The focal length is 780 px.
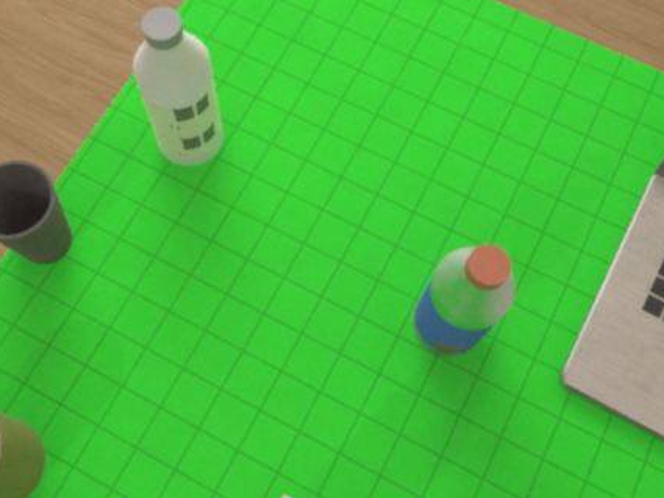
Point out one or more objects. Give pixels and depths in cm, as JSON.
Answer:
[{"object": "bottle", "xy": [464, 300], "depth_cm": 56.9}, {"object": "cup", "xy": [19, 208], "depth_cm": 68.1}]

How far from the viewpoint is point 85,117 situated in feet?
5.49

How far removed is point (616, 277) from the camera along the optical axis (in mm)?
707

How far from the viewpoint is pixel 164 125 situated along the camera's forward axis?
668mm

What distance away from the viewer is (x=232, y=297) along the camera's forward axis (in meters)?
0.69

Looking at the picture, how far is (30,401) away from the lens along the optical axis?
655mm
